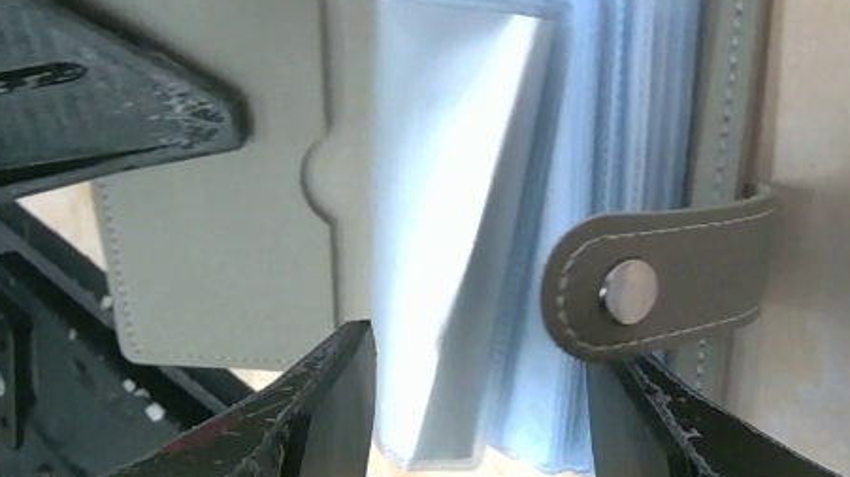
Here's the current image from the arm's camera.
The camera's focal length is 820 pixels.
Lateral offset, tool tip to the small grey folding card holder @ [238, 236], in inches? left: 2.3 inches
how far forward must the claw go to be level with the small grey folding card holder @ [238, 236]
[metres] approx. 0.044 metres
